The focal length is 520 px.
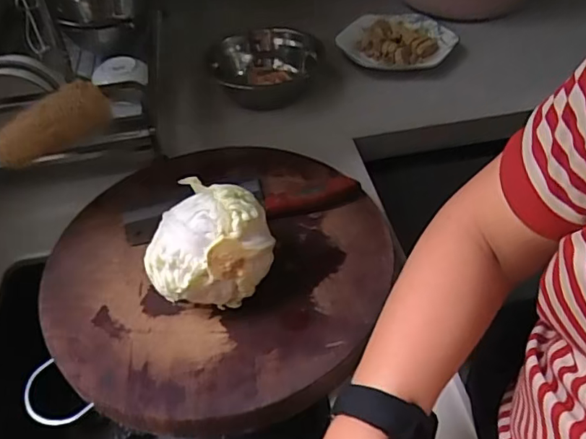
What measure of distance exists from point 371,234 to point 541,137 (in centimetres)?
29.0

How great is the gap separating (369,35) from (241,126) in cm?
30.0

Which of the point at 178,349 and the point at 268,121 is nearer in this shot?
the point at 178,349

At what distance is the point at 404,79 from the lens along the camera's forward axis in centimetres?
85.5

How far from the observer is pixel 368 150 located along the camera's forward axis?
79.4 cm

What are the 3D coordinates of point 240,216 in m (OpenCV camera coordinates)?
(-0.046, -0.002, 0.462)

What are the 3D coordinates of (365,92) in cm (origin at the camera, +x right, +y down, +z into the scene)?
(11.4, -19.9, 81.8)

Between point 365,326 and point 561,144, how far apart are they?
0.261 metres

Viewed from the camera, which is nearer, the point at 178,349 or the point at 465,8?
the point at 178,349

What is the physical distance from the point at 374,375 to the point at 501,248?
122 mm

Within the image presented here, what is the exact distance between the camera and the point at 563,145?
284 millimetres

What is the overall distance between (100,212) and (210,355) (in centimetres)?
24.8

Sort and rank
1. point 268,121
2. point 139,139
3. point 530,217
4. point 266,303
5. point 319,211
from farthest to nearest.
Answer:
point 268,121, point 139,139, point 319,211, point 266,303, point 530,217

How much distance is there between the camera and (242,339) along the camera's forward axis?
0.492 metres

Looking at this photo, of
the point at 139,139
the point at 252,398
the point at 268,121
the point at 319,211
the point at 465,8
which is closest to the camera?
the point at 252,398

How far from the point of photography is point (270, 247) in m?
0.486

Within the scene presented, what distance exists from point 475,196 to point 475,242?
0.101 feet

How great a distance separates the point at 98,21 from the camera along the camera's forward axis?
949 mm

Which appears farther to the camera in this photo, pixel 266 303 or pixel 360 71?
pixel 360 71

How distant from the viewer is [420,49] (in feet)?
2.910

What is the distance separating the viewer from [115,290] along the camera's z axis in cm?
54.6

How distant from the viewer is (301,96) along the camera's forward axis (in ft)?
2.683

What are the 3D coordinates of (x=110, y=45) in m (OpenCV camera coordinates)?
(-0.309, -0.295, 0.884)
